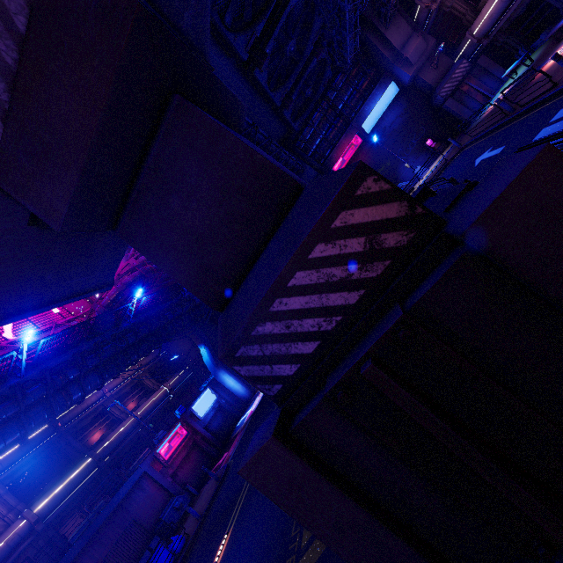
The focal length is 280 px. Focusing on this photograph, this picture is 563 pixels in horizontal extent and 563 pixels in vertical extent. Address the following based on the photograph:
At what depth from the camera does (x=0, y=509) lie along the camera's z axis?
19484 mm

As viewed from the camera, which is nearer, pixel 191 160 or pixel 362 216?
pixel 362 216

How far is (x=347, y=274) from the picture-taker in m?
2.85

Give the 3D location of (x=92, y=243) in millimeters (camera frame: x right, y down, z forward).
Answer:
(-3990, -809, 5953)

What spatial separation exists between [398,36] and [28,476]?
4550 centimetres

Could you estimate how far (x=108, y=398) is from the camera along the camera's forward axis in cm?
2942

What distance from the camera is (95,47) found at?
2918 mm

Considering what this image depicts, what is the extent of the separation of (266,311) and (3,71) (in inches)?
158

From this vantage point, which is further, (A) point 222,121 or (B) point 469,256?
(A) point 222,121

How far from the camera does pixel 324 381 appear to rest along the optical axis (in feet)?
10.1

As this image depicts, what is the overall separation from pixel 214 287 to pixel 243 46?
13.2m

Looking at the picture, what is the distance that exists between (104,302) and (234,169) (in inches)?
1201

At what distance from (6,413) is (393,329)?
66.6 ft

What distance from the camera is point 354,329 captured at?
286 cm

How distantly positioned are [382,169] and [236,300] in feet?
99.0

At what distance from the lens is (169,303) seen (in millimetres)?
26953

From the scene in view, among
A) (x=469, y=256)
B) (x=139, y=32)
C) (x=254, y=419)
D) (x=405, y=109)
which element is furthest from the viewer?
(x=405, y=109)

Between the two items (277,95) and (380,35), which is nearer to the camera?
(277,95)

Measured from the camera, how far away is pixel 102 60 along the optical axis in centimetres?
293

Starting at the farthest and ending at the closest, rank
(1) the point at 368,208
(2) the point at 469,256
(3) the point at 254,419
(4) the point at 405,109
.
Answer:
(4) the point at 405,109
(3) the point at 254,419
(1) the point at 368,208
(2) the point at 469,256

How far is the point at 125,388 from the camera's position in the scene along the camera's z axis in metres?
31.8

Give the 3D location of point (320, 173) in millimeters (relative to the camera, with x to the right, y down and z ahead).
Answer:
(3837, -10563, 27594)

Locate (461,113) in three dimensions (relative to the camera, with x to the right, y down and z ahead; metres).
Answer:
(14.84, -13.82, 23.22)
